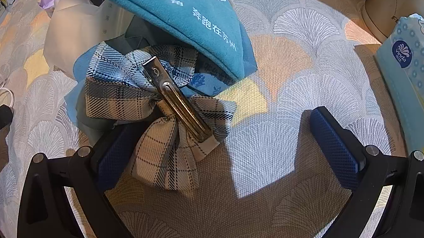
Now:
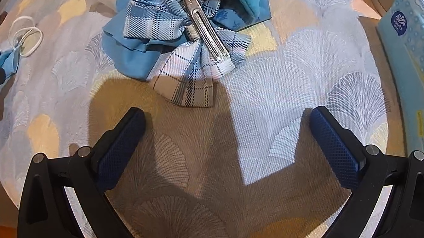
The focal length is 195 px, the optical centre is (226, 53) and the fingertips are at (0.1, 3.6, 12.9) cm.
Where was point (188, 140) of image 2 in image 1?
[185, 223]
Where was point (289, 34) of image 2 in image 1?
[281, 86]
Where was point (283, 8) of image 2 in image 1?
[269, 53]
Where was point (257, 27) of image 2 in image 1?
[242, 83]
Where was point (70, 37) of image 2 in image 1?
[38, 103]
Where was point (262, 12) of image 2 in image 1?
[246, 67]
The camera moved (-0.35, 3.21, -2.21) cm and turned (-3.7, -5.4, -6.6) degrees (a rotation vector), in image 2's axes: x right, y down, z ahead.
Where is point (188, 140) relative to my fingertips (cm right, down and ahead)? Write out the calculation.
Same point in image 1: (185, 223)
Lens distortion: too large to triangulate
Estimated depth ≈ 10.0 cm
Right of the camera ≈ -2.1 cm
Down from the camera ≈ 4.9 cm
Offset = (right, down, depth) − fingertips = (-2.1, 4.9, 10.0) − (0.1, 3.6, 12.9) = (-2.2, 1.3, -2.9) cm
Would closing now pinch that exact spot? maybe
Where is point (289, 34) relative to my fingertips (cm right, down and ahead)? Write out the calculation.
Same point in image 1: (281, 86)
Lens distortion: small
Corrected for the turn = (281, 86) rotated by (3.7, 5.4, 6.6) degrees = (297, 81)
Disparity in y = 81 − 34 = 47 px
Pixels from centre = 81 − 53 = 28 px
Depth = (focal length × move down − pixels from centre × move ahead) / disparity = (195 × 3.21 − 28 × (-2.21)) / 47 = (625.95 − (-61.88)) / 47 = 687.83 / 47 = 14.6 cm
Right of the camera ≈ 5.0 cm
Down from the camera ≈ -1.5 cm
Offset = (right, down, depth) − fingertips = (5.0, -1.5, 14.6) − (0.1, 3.6, 12.9) = (4.9, -5.1, 1.7) cm
Would closing now pinch that exact spot? no
